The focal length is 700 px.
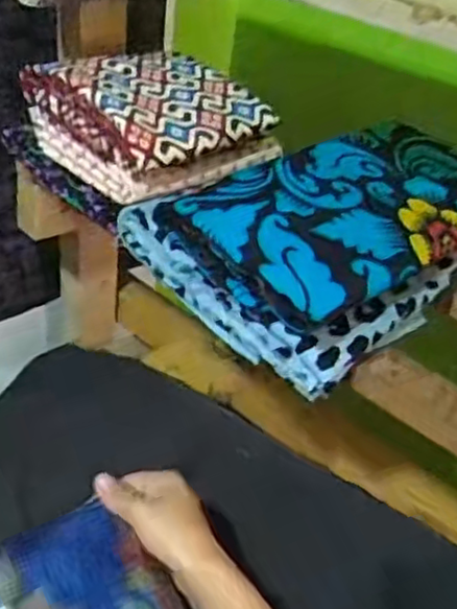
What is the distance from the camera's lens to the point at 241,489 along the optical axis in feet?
2.408

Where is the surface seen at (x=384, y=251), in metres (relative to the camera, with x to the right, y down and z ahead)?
(0.103, -0.035, 0.488)

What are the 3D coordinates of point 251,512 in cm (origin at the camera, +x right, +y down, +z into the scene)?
(2.3, 22.0, 73.4)

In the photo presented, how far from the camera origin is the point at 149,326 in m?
0.864

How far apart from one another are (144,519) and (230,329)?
15.2 centimetres

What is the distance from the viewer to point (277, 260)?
462 millimetres

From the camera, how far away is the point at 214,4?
34.79 inches

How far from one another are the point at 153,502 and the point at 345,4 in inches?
13.57

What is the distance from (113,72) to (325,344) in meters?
0.310

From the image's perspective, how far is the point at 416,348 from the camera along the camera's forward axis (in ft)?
2.141

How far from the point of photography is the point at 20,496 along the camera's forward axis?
0.608 metres

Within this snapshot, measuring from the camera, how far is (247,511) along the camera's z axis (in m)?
0.735

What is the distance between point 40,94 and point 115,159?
10.2 centimetres

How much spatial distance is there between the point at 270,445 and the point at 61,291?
0.325m

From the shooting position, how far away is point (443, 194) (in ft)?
1.864

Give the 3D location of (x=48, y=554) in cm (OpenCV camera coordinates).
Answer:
(-12.1, 16.8, 45.3)

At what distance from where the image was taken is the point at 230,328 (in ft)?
1.597
